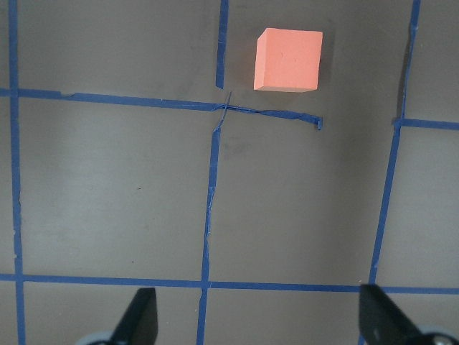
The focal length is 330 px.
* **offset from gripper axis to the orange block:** right: 4.7 centimetres, then up: 16.4 centimetres
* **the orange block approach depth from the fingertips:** 21.2 centimetres
